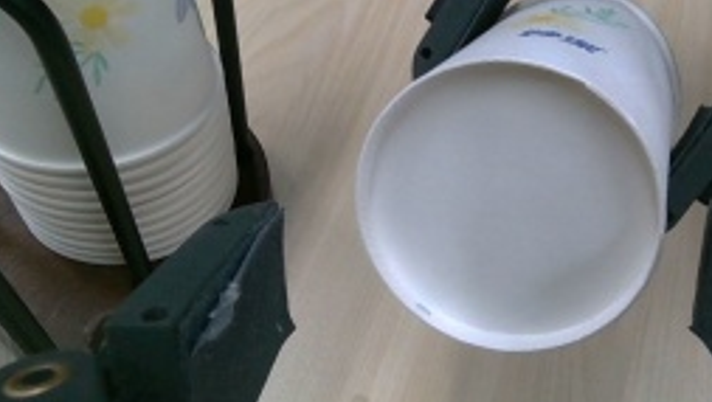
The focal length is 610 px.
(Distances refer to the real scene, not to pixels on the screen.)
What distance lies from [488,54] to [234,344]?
57 mm

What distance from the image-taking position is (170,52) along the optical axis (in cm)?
17.0

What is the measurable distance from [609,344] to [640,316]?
0.067 feet

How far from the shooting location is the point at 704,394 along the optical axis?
21.0 centimetres

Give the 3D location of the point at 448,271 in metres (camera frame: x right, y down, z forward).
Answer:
(0.017, 0.013, 0.111)

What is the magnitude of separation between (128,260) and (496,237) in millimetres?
131

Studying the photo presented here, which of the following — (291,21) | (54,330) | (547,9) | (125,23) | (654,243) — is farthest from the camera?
(291,21)

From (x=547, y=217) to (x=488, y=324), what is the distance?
0.078ft

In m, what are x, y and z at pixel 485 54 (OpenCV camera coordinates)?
(0.021, -0.023, 0.096)

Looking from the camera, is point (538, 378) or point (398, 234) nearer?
point (398, 234)

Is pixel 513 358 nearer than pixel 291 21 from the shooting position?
Yes

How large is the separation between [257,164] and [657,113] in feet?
0.56

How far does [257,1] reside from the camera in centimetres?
33.3

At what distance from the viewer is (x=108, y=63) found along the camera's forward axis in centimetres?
15.8

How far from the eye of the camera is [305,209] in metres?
0.25

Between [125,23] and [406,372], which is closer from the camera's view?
[125,23]

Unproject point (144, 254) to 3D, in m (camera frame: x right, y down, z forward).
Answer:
(-0.064, 0.017, 0.199)

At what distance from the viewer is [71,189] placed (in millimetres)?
183

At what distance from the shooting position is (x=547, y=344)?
0.10 m

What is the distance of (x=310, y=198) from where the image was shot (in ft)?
0.83

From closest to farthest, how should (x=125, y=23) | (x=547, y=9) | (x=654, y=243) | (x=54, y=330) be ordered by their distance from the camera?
(x=654, y=243) < (x=547, y=9) < (x=125, y=23) < (x=54, y=330)

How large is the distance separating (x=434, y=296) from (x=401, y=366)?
0.349 feet

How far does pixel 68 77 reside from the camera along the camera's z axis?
0.447ft
